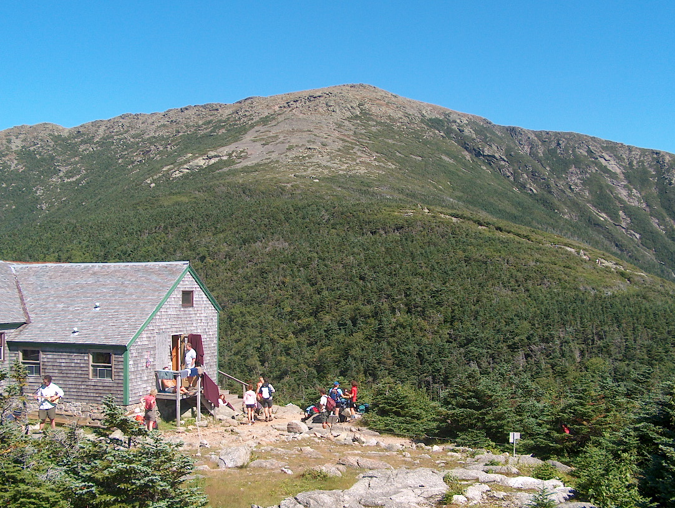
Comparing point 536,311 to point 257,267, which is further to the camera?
point 257,267

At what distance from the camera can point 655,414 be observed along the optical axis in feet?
36.3

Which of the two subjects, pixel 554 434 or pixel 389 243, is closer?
pixel 554 434

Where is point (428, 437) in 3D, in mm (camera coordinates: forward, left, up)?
(18124, -3200, -6427)

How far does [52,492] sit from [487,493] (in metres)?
7.83

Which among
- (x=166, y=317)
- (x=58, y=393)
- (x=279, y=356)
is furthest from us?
(x=279, y=356)

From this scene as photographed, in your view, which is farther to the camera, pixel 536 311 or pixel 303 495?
pixel 536 311

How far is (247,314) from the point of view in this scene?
45.9 m

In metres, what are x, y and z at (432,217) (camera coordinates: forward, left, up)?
(65.97, -11.86, 4.51)

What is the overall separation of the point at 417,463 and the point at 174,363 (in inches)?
392

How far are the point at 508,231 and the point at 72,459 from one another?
66099 mm

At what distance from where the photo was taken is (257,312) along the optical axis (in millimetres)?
46546

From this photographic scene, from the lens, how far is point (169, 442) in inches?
301

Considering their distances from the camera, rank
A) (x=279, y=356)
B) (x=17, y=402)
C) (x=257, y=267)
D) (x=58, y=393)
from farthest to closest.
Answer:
(x=257, y=267)
(x=279, y=356)
(x=58, y=393)
(x=17, y=402)

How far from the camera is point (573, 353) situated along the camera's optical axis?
1513 inches

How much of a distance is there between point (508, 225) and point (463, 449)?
5937 cm

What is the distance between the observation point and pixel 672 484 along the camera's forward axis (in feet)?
22.8

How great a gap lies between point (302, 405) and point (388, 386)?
5948mm

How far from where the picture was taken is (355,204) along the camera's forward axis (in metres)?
70.5

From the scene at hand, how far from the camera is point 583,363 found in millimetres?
36098

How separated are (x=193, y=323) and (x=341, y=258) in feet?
116

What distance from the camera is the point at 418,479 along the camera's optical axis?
37.4 ft

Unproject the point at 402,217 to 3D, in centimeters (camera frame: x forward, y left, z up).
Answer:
(6413, -795, 438)
